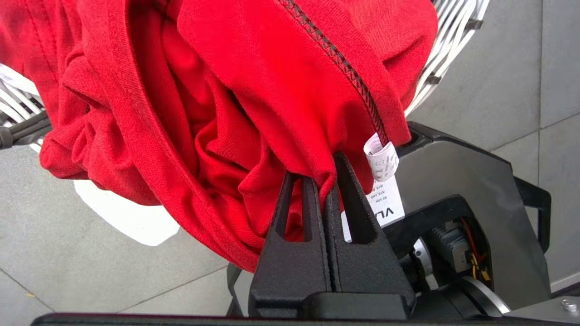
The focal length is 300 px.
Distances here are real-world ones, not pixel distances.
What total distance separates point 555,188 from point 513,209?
47.9 centimetres

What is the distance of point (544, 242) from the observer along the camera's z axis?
0.50 metres

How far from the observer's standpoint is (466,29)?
8.00 inches

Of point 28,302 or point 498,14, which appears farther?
point 28,302

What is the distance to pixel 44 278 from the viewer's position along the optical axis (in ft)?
2.11

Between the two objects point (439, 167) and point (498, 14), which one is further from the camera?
point (498, 14)

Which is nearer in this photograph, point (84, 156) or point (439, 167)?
point (84, 156)

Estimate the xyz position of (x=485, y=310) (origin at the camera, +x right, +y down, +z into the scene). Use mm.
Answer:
(215, 159, 318)

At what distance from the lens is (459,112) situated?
2.041 ft

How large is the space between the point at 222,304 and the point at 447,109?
0.70m

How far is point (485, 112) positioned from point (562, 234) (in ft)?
1.72

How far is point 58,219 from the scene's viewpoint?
58.8 centimetres

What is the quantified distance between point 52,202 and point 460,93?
2.751 feet

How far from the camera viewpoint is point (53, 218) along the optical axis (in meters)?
0.58

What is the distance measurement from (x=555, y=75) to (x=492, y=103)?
140mm

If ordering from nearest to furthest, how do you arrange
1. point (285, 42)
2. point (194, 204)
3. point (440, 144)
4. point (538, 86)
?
point (285, 42), point (194, 204), point (440, 144), point (538, 86)

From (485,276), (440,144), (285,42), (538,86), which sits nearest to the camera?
(285,42)

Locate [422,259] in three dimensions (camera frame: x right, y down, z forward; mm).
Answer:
(227, 159, 496)

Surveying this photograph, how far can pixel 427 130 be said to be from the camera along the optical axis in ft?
1.24

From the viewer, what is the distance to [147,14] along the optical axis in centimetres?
11.6

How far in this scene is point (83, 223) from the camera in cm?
60.0

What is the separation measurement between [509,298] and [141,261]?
733 millimetres

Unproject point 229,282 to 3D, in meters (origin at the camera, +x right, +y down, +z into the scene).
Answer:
(-0.085, 0.169, 0.426)
